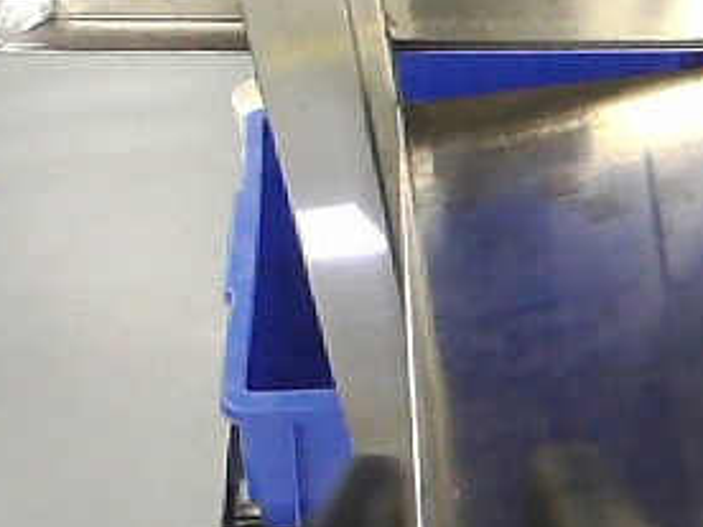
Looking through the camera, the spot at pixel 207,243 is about sixty-nine inches away.
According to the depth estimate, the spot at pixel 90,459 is sixty inches from the camera.
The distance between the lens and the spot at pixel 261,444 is thirty-six inches.
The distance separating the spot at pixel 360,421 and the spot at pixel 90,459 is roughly thirty-three inches.
